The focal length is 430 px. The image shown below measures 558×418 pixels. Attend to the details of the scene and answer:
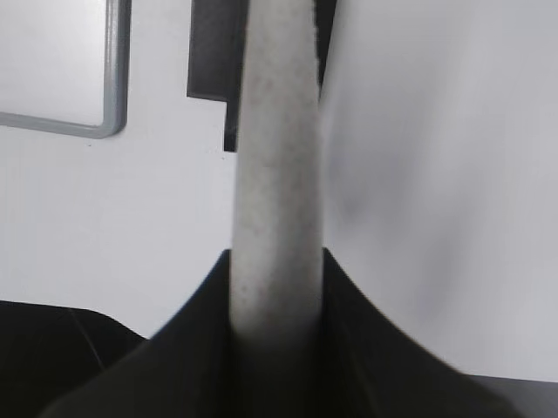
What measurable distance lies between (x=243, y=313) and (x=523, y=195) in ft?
0.879

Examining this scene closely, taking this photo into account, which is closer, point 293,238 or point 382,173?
point 293,238

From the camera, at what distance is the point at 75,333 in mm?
318

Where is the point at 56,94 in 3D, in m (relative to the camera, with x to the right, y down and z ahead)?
(-0.128, -0.056, 0.247)

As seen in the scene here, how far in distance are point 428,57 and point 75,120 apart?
21.1 cm

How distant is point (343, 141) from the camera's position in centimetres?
27.1

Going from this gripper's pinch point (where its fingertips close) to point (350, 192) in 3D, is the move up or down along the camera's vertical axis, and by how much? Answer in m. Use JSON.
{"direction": "up", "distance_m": 0.025}

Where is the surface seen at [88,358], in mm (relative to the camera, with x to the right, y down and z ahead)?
(-146, 126, 329)

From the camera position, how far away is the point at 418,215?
11.47 inches

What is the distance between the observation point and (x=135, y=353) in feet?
0.236

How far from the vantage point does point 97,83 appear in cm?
24.6

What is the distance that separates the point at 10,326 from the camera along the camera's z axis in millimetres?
322

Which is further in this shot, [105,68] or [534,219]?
[534,219]

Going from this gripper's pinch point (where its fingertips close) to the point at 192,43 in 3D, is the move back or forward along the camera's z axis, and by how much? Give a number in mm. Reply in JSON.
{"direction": "forward", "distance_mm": 123}

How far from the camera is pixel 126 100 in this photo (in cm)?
25.5

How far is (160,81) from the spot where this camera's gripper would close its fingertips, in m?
0.174

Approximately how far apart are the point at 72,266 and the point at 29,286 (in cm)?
3.5

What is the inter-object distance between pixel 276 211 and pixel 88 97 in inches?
8.37

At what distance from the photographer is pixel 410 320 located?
32.3 centimetres

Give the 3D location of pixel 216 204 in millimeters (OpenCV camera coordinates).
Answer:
(-42, 8, 283)

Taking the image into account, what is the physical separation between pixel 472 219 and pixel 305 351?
0.247 metres

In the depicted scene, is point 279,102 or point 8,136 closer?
point 279,102

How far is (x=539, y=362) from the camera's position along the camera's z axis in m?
0.346

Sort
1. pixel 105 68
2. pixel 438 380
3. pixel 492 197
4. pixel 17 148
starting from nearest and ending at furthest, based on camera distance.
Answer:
pixel 438 380 < pixel 105 68 < pixel 17 148 < pixel 492 197

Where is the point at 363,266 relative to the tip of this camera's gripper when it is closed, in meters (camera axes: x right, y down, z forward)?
(0.060, 0.027, 0.183)

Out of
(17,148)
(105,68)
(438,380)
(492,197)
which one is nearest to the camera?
(438,380)

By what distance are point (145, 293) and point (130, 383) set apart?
258 mm
